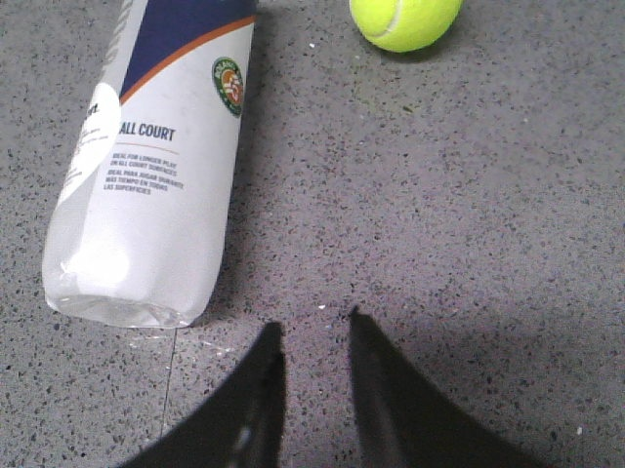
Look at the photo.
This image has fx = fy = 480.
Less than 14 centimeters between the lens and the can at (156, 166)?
No

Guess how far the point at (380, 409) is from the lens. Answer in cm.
9.3

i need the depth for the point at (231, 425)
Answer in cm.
7.2

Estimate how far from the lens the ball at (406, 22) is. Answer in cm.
27.7

